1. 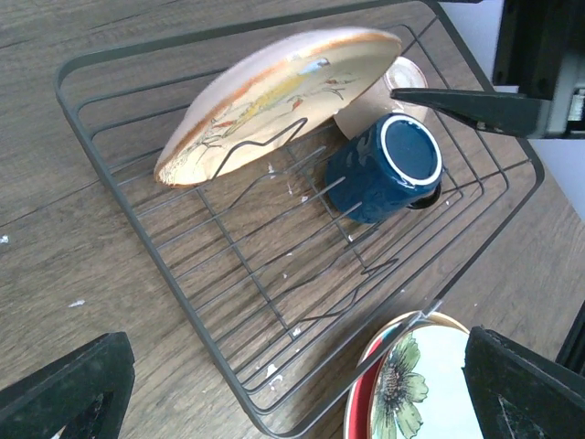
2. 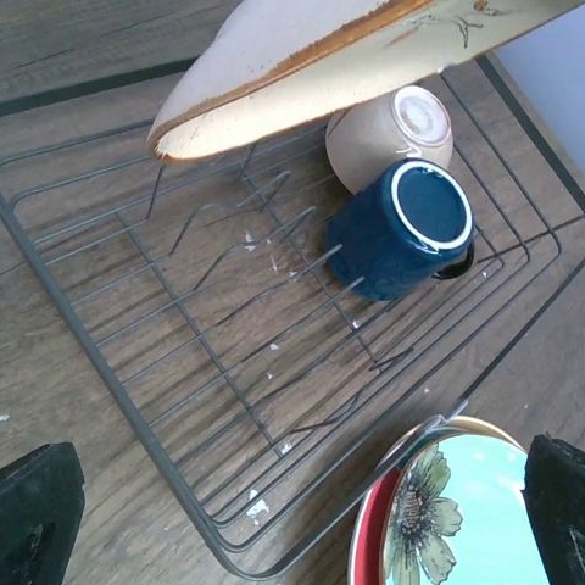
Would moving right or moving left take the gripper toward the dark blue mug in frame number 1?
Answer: right
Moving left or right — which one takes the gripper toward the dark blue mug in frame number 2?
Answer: right
